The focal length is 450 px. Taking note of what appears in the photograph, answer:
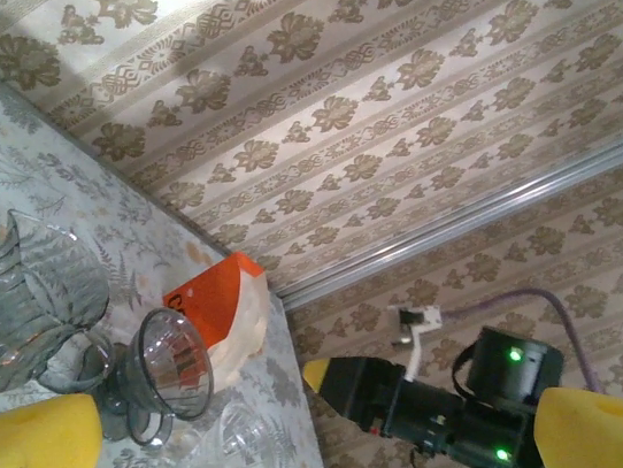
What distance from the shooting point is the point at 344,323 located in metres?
0.995

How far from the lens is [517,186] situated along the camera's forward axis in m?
0.948

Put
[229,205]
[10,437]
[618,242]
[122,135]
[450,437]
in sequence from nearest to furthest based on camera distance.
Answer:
[10,437], [450,437], [122,135], [229,205], [618,242]

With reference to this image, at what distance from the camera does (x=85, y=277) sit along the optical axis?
0.329 m

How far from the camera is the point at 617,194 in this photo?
876mm

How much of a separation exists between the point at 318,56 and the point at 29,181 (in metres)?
0.371

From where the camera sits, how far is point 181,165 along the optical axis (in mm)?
670

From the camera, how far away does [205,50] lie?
538mm

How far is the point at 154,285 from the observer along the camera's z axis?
567 mm

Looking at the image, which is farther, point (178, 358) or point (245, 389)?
point (245, 389)

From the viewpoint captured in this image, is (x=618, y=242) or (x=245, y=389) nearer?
(x=245, y=389)

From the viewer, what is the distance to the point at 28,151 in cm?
46.1

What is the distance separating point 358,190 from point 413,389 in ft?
1.591

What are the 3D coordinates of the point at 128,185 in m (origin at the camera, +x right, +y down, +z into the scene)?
(-0.252, -0.066, 0.614)

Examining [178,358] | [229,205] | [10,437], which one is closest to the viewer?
[10,437]

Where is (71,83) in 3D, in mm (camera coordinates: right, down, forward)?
(-281, -176, 524)

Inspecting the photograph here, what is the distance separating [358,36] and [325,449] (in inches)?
29.65

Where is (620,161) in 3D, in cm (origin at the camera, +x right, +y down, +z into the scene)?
(62.4, -14.6, 90.5)

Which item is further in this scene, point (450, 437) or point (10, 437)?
point (450, 437)

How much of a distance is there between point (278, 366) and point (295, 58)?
1.746 feet

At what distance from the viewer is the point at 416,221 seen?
38.40 inches

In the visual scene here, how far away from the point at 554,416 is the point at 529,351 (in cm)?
32.4

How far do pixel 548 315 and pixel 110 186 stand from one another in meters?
0.773
